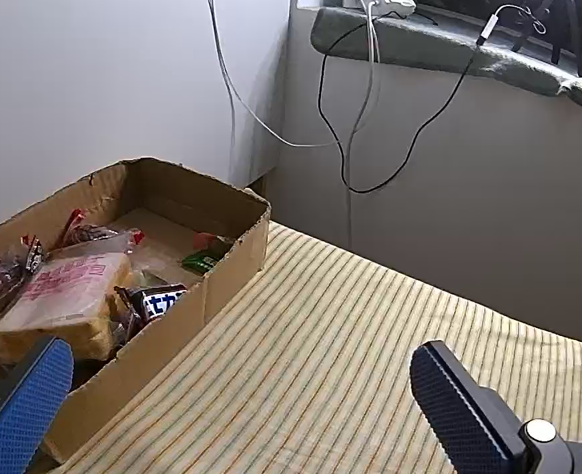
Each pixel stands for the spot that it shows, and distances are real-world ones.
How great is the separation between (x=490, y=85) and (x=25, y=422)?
655 millimetres

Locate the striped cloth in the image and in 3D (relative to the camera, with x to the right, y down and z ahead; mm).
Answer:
(302,436), at (11, 129, 245)

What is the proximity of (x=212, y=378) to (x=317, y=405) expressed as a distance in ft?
0.247

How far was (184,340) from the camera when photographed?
0.926ft

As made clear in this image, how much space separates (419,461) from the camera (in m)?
0.234

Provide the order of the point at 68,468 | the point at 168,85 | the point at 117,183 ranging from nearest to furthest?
the point at 68,468 → the point at 117,183 → the point at 168,85

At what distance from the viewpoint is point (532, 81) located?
0.505 m

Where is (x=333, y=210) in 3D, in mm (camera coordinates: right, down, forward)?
(82, -51, 790)

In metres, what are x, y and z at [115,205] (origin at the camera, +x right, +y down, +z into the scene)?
(-0.177, -0.032, 0.390)

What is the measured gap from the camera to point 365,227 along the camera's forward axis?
772 mm

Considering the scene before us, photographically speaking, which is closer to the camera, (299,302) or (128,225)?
(299,302)

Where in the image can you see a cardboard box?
[183,329]

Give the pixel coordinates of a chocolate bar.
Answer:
(163, 301)

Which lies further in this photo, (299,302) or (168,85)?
(168,85)

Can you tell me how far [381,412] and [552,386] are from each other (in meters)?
0.163

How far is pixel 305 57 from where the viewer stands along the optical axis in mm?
668

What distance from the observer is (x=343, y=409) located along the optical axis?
0.868 feet

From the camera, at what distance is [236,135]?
2.139 ft

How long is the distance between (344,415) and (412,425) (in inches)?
1.96

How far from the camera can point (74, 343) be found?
21.6 cm

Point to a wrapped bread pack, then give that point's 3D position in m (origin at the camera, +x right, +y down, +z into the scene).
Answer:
(69,293), at (-0.142, 0.038, 0.237)
